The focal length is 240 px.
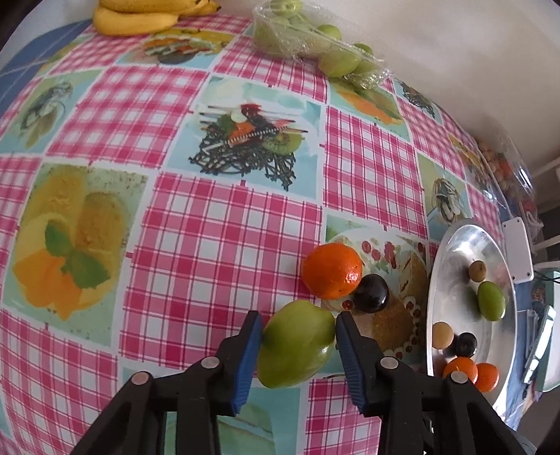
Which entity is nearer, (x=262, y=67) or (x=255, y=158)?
(x=255, y=158)

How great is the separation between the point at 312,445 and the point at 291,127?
0.255 metres

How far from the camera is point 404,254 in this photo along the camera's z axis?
0.194 m

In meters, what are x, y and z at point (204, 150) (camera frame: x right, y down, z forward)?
(-0.057, -0.059, 0.169)

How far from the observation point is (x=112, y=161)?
14.4 centimetres

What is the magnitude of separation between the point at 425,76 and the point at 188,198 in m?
0.458

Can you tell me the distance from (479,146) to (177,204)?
57.9 cm

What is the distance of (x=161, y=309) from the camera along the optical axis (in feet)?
0.407

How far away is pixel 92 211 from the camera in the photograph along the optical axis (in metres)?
0.128

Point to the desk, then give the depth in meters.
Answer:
(222, 233), 0.152 meters

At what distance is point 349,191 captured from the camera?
198 mm

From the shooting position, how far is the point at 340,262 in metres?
0.132

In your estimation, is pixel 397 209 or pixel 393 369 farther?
pixel 397 209

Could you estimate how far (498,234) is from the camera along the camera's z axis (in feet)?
0.945

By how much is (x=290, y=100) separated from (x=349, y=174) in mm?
95

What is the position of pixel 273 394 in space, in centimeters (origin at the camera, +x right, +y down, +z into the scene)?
(-0.6, 10.3, 12.4)

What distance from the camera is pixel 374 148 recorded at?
0.756ft

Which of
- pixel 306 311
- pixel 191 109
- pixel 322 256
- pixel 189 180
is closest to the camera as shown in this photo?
pixel 306 311

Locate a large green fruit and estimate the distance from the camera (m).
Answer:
(295, 344), 0.105 m
